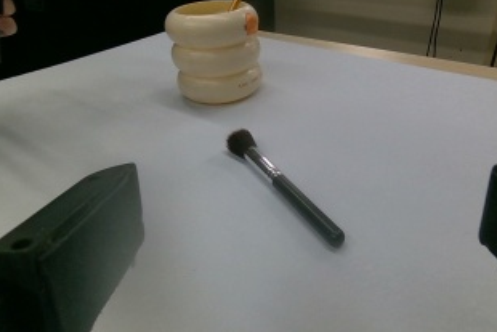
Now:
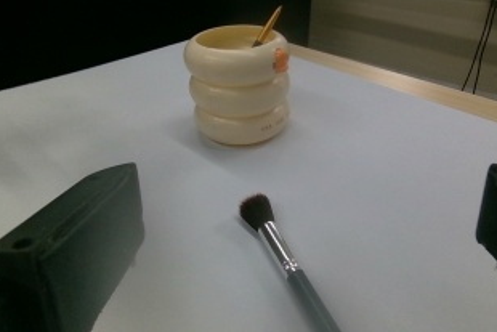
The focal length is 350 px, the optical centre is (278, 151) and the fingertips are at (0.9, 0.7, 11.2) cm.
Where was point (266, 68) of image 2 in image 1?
[239, 29]
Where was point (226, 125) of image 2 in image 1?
[207, 86]
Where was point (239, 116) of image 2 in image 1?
[218, 75]
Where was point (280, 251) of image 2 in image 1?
[263, 165]
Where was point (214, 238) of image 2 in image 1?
[207, 168]
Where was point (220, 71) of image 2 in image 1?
[198, 34]
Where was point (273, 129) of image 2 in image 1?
[249, 86]
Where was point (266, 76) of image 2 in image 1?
[239, 37]
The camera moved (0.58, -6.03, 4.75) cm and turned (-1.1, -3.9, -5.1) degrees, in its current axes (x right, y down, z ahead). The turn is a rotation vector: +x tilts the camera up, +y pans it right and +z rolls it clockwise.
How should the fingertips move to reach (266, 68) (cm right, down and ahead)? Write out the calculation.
Same point in image 1: (239, 29)
Lens distortion: small
Without the rotation = (239, 29) rotated by (1.1, 3.9, 5.1) degrees = (274, 20)
Disparity in y = 20 - 68 = -48 px
Pixels from centre = 20 - 151 = -131 px
Depth = (focal length · move down - pixels from centre · move ahead) / disparity = (350 · (-6.03) - (-131) · 4.75) / (-48) = (-2110.5 - (-622.25)) / (-48) = -1488.25 / (-48) = 31.0 cm
Right of the camera = (x - centre x) · depth / focal length = (266 - 278) · 31.0 / 350 = -1.1 cm
Down from the camera = (y - centre y) · depth / focal length = (68 - 151) · 31.0 / 350 = -7.4 cm
From the fingertips = (right, down, depth) - fingertips = (-1.1, -7.4, 31.0) - (0.9, 0.7, 11.2) = (-2.0, -8.1, 19.8) cm
Between the fingers? no
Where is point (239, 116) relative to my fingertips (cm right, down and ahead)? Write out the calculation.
Same point in image 1: (218, 75)
Lens distortion: small
Without the rotation = (218, 75) rotated by (1.1, 3.9, 5.1) degrees = (249, 65)
Disparity in y = 65 - 116 = -51 px
Pixels from centre = 65 - 151 = -86 px
Depth = (focal length · move down - pixels from centre · move ahead) / disparity = (350 · (-6.03) - (-86) · 4.75) / (-51) = (-2110.5 - (-408.5)) / (-51) = -1702 / (-51) = 33.4 cm
Right of the camera = (x - centre x) · depth / focal length = (239 - 278) · 33.4 / 350 = -3.7 cm
Down from the camera = (y - centre y) · depth / focal length = (116 - 151) · 33.4 / 350 = -3.3 cm
From the fingertips = (right, down, depth) - fingertips = (-3.7, -3.3, 33.4) - (0.9, 0.7, 11.2) = (-4.6, -4.0, 22.2) cm
Between the fingers? no
